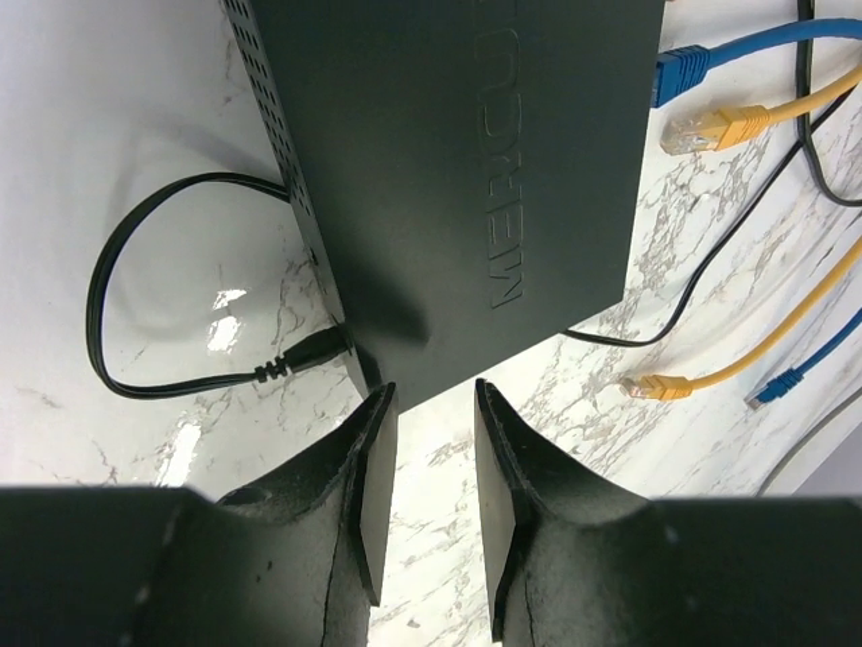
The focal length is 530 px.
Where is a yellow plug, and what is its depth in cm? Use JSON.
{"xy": [722, 128], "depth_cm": 19.0}
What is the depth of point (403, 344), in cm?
14.9
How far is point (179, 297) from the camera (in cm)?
13.8
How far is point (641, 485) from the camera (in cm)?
40.6
